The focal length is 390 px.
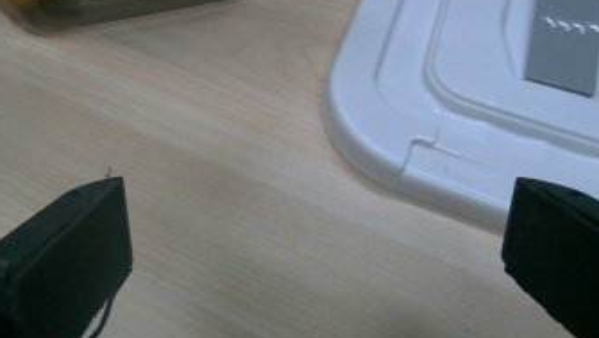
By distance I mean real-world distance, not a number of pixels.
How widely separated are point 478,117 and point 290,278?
0.093 metres

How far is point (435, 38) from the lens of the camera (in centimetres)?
16.8

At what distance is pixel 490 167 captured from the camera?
0.451 feet

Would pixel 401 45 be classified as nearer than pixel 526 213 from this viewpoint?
No

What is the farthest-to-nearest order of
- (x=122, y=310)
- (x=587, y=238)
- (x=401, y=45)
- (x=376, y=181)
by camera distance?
(x=401, y=45) → (x=376, y=181) → (x=122, y=310) → (x=587, y=238)

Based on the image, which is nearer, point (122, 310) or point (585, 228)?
point (585, 228)

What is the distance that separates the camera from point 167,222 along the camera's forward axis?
0.132 meters

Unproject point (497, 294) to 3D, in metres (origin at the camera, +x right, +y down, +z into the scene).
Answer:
(0.062, 0.039, 0.125)

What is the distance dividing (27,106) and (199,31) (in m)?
0.080

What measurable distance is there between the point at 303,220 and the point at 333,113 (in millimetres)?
42

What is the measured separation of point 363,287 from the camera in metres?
0.124

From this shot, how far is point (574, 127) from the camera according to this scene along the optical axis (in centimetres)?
14.5

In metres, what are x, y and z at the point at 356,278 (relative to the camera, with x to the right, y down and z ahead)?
(0.018, 0.035, 0.126)

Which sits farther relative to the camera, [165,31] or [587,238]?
[165,31]

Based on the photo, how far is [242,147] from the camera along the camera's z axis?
14.8 cm

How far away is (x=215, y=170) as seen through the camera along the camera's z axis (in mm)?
143

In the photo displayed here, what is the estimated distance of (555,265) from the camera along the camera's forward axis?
0.244 ft

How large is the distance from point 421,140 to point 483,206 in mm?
30

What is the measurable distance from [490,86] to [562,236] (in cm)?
9.6

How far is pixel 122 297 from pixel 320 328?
0.062m

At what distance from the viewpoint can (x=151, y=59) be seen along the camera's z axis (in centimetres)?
16.9

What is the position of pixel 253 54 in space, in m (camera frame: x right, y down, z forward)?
(-0.021, -0.051, 0.172)

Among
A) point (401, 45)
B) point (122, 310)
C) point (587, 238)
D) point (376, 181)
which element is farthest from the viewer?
point (401, 45)
